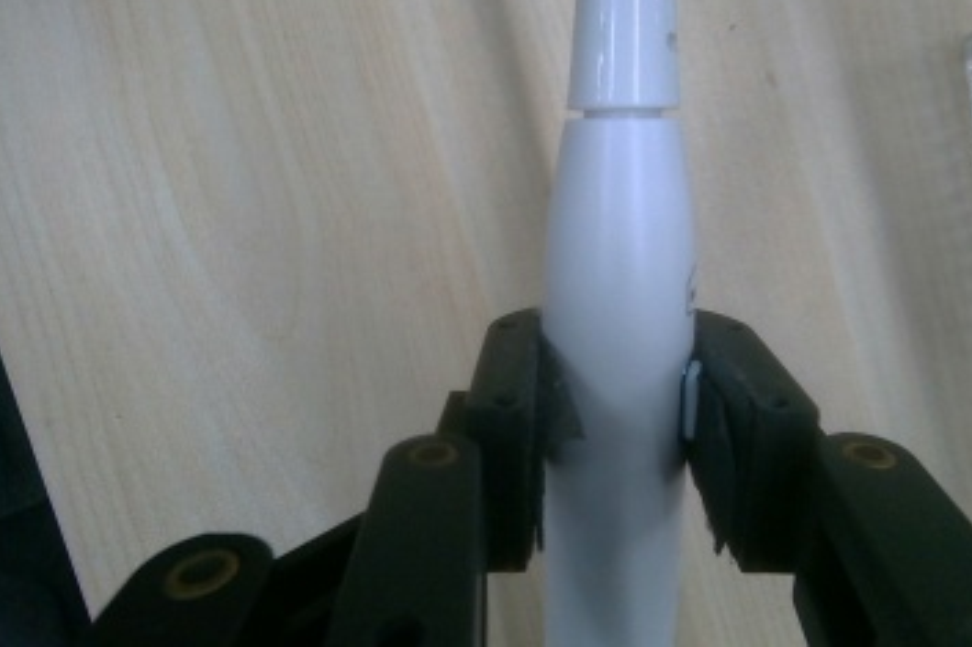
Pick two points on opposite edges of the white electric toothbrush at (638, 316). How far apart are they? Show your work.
True span ≈ 2.2 cm
Endpoints: (543, 316), (692, 316)
Span in the image = 692 − 543 = 149 px
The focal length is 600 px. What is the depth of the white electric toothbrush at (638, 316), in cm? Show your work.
Distance = focal length × true span / span in the image = 600 × 2.2 / 149 = 8.9 cm
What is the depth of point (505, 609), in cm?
14.6
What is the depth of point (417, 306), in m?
0.140
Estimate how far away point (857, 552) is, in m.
0.058
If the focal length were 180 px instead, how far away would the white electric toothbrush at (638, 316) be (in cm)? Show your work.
Distance = focal length × true span / span in the image = 180 × 2.2 / 149 = 2.7 cm
